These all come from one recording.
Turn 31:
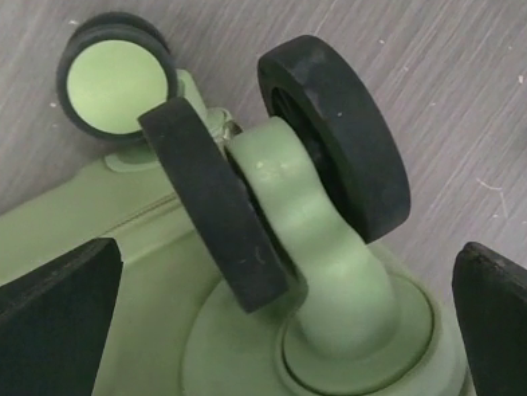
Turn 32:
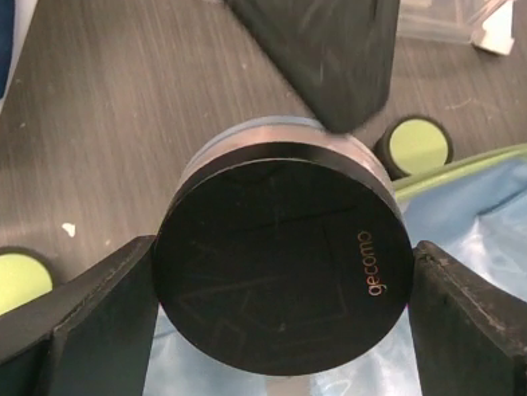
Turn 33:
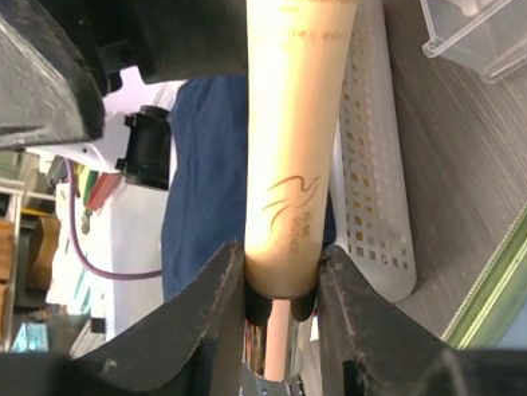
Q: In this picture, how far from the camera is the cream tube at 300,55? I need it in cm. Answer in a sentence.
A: Looking through the camera, the cream tube at 300,55 is about 10.6 cm away.
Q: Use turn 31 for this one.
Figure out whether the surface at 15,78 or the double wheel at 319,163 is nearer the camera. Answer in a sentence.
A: The nearer to the camera, of the double wheel at 319,163 and the surface at 15,78, is the double wheel at 319,163.
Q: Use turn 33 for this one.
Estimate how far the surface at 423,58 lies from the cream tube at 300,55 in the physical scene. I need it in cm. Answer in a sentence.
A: A straight line from the cream tube at 300,55 to the surface at 423,58 would be 38.6 cm long.
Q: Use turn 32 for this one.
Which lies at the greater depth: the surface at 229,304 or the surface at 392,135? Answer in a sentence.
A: In terms of distance to the camera, between the surface at 229,304 and the surface at 392,135 the larger belongs to the surface at 392,135.
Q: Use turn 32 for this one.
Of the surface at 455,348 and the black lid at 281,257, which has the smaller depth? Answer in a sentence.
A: Between the surface at 455,348 and the black lid at 281,257, the one more in the foreground is the surface at 455,348.
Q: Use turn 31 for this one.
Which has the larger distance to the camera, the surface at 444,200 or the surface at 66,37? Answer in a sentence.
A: As for the surface at 444,200 and the surface at 66,37, the farther away is the surface at 444,200.
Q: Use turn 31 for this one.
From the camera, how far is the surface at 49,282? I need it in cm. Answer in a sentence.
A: Relative to the camera, the surface at 49,282 sits at a depth of 11.4 cm.
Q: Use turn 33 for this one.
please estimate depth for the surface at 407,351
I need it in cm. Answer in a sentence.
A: Looking through the camera, the surface at 407,351 is about 7.8 cm away.
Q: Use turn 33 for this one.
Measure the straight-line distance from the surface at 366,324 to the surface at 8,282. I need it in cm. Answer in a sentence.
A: Taking depth into account, the surface at 366,324 and the surface at 8,282 are 416.3 cm apart.
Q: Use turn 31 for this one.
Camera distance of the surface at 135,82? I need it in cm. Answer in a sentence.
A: The distance between the camera and the surface at 135,82 comes out to 27.1 cm.
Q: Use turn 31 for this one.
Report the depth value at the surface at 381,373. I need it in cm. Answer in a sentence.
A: The camera sees the surface at 381,373 at a depth of 13.6 cm.
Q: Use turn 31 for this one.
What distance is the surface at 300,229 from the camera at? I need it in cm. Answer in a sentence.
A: The surface at 300,229 appears at a camera distance of 13.3 cm.
